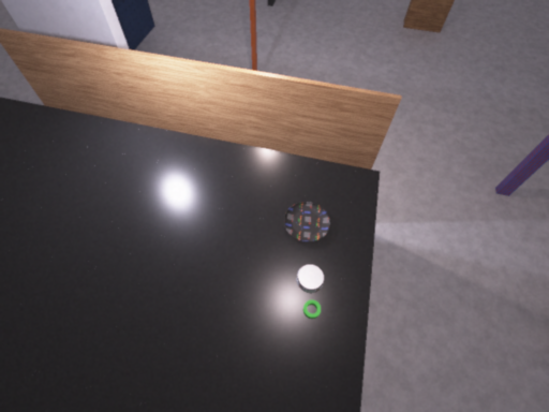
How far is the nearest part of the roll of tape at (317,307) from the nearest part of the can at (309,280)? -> 2.5 cm.
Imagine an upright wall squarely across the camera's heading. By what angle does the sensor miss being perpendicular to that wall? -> 33°.
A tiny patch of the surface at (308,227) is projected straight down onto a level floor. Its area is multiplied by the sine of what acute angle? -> 90°.
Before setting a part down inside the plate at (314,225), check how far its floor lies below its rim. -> 1.4 cm.
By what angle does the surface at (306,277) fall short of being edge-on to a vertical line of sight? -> 90°.
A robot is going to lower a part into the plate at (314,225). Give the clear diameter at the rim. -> 15.9 cm.
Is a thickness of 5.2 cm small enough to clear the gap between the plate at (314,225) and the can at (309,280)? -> Yes.
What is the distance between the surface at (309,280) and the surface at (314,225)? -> 21.9 cm.
